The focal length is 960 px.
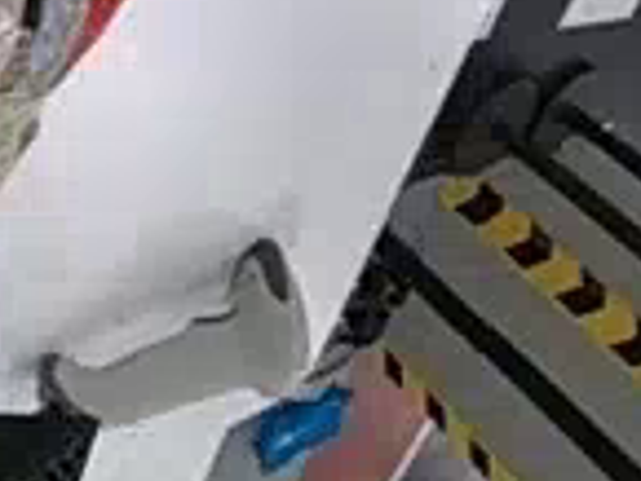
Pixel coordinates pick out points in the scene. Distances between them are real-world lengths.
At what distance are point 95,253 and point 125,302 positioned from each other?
0.184ft

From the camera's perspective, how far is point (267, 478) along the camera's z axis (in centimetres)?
324.6

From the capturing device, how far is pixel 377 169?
0.650 metres

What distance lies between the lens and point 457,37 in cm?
59.9

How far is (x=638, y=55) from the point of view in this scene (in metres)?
2.986

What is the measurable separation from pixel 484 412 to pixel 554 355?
31.9 cm

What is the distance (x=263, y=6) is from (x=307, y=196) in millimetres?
174

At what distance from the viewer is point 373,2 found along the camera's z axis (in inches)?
20.25

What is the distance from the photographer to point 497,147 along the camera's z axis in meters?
2.620

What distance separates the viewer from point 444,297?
5.774 ft

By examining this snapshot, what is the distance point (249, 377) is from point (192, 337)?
4.0 centimetres

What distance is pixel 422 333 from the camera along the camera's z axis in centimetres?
283.2

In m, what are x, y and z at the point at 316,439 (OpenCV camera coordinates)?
(-0.003, 0.606, 3.016)

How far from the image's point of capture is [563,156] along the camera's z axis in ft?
9.983

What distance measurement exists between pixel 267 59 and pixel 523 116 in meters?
2.200

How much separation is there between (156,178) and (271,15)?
10.2cm

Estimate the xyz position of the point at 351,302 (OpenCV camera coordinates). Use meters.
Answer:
(0.092, 0.166, 2.651)

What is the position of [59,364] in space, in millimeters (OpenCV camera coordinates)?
(-136, 64, 534)
